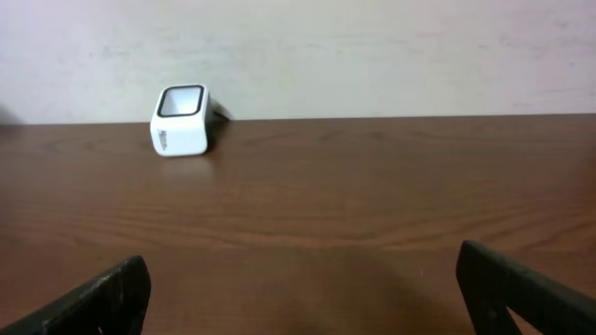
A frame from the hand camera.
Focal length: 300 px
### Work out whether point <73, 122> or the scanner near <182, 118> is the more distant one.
Point <73, 122> lies farther out.

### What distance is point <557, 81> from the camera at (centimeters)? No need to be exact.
It's 52 centimeters away.

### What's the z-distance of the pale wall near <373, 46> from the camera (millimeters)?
I'd say 520 millimeters.

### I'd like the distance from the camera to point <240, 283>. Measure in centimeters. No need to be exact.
I'd estimate 28 centimeters.

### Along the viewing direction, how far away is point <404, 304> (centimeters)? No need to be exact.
It's 26 centimeters away.

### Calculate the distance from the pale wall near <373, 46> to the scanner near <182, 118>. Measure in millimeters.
About 342 millimeters, straight-line.

